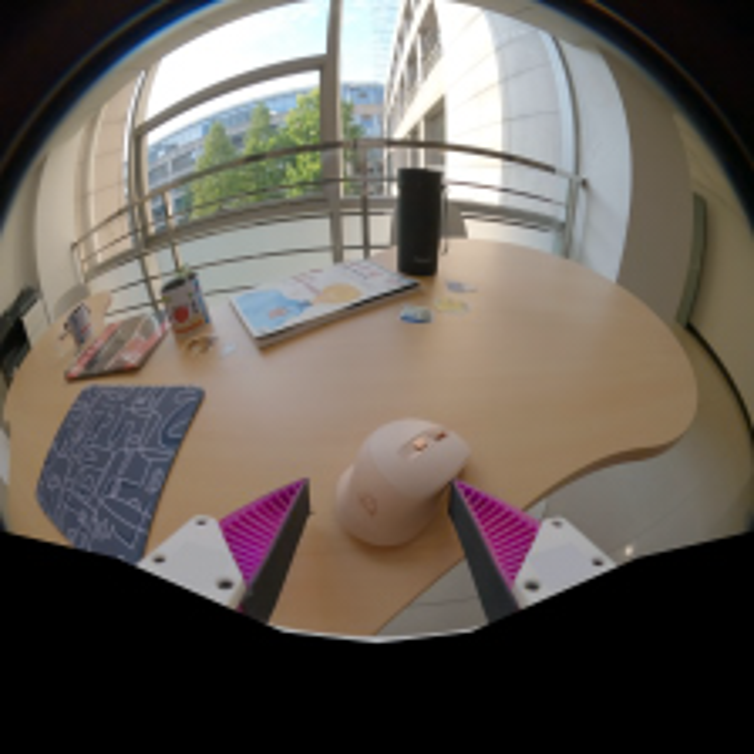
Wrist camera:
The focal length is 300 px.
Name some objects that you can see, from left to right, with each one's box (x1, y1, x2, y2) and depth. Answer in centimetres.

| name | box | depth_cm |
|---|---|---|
| patterned pen cup | [162, 273, 209, 333] | 36.9 |
| white book | [232, 259, 417, 347] | 41.8 |
| beige computer mouse | [337, 417, 468, 545] | 16.8 |
| black cylindrical speaker | [397, 168, 441, 276] | 44.7 |
| small blue sticker | [401, 306, 431, 323] | 41.9 |
| small yellow sticker | [434, 296, 468, 313] | 45.0 |

